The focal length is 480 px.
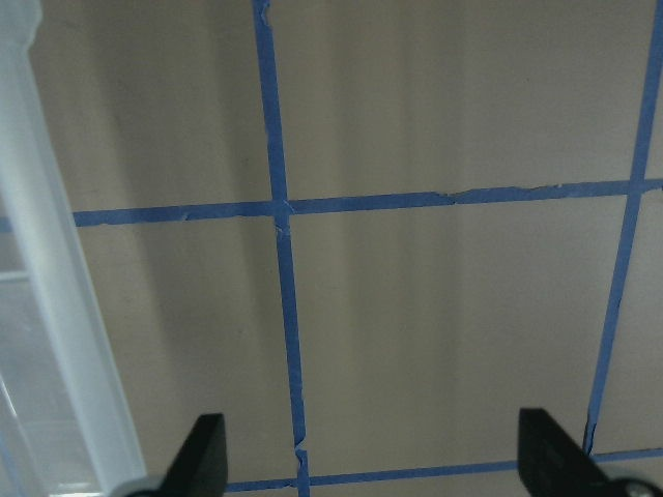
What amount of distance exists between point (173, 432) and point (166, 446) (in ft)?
0.05

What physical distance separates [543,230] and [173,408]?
11.84 inches

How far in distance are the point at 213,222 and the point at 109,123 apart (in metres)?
0.09

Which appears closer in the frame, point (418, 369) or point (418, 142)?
point (418, 142)

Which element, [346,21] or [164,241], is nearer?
[346,21]

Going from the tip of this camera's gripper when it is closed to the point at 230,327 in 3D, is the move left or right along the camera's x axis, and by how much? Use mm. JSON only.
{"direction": "left", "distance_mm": 86}

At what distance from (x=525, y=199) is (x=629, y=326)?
0.456 ft

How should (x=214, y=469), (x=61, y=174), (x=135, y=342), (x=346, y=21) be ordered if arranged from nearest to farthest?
(x=214, y=469), (x=346, y=21), (x=61, y=174), (x=135, y=342)

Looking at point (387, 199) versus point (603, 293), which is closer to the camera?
point (387, 199)

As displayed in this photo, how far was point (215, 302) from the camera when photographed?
1.107ft

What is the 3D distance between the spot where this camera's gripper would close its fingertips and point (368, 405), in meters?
0.23

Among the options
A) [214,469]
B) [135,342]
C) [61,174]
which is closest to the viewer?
[214,469]

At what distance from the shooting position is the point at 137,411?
14.47 inches

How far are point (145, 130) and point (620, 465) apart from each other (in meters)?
0.46

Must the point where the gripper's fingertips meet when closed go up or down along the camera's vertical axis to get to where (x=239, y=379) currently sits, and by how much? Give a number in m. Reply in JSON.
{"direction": "down", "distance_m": 0.041}

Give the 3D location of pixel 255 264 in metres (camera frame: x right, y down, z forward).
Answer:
(-0.053, 0.011, 0.328)

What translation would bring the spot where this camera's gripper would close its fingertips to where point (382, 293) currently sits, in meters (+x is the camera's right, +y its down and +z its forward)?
(0.023, -0.026, 0.182)

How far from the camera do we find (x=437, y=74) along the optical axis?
289 millimetres

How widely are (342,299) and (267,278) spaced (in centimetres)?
5.5

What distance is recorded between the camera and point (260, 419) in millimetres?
377

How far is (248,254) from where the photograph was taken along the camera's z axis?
325mm

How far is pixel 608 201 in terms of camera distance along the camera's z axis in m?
0.33

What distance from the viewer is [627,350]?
1.218 ft

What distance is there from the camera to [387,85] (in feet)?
0.95

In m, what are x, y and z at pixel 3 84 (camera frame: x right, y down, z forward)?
(-0.192, -0.095, 0.278)

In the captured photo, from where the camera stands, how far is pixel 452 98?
0.968 ft

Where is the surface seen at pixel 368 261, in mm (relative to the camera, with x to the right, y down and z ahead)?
(24, 9, 332)
